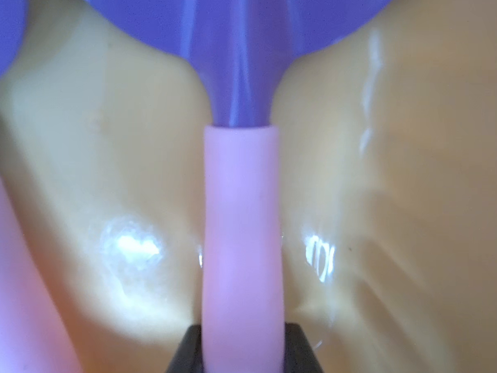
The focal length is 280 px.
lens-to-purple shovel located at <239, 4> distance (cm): 5.3
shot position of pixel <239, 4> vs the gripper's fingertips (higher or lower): higher
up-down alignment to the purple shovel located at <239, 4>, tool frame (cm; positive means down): -9.3
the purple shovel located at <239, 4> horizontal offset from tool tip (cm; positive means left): 0.1
